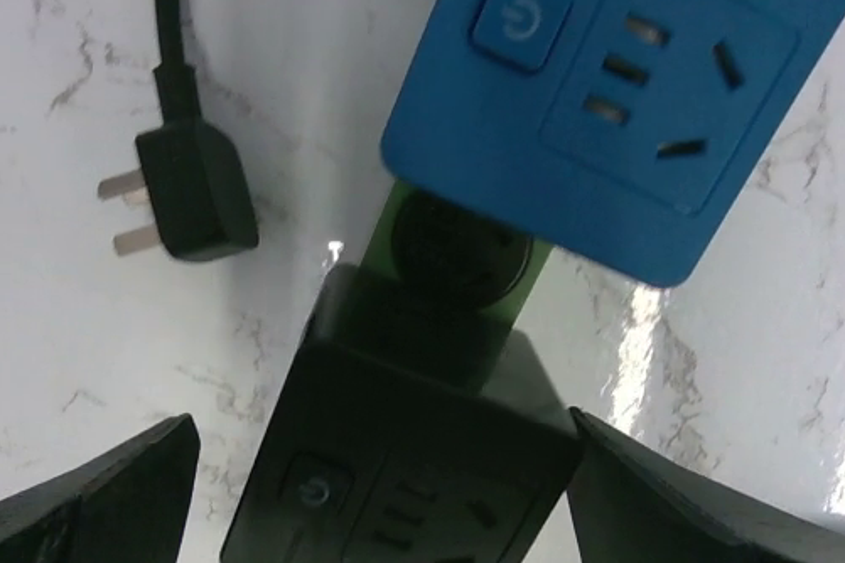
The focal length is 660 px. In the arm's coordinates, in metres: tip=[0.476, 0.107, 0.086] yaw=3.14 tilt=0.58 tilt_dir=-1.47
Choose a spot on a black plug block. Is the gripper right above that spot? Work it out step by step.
Black plug block: at (417, 461)
Spot straight below the gripper: (376, 427)
Error right in the image ~ 0.010 m
Error up in the image ~ 0.002 m
Image right, in the arm's axes = (cos(yaw), sin(yaw)) = (cos(3.14), sin(3.14)) = (-1.000, 0.002)
Image up, in the arm's axes = (-sin(yaw), cos(yaw)) = (-0.002, -1.000)
Move = error right * image right + error up * image up = 0.010 * (-1.000, 0.002) + 0.002 * (-0.002, -1.000) = (-0.010, -0.002) m
Goal = tip + move = (0.476, 0.107) + (-0.010, -0.002) = (0.466, 0.105) m
Distance to move = sqrt((-0.010)**2 + (-0.002)**2) = 0.010 m
Lined up (within 0.02 m)? 0.010 < 0.02, so yes
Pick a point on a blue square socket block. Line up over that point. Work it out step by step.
Blue square socket block: at (601, 85)
Spot straight below the gripper: (376, 427)
Error right in the image ~ 0.039 m
Error up in the image ~ 0.070 m
Image right, in the arm's axes = (cos(yaw), sin(yaw)) = (cos(3.14), sin(3.14)) = (-1.000, 0.002)
Image up, in the arm's axes = (-sin(yaw), cos(yaw)) = (-0.002, -1.000)
Move = error right * image right + error up * image up = 0.039 * (-1.000, 0.002) + 0.070 * (-0.002, -1.000) = (-0.039, -0.070) m
Goal = tip + move = (0.476, 0.107) + (-0.039, -0.070) = (0.437, 0.037) m
Distance to move = sqrt((-0.039)**2 + (-0.070)**2) = 0.080 m
Lined up to begin with (within 0.02 m)? 0.080 >= 0.02, so no
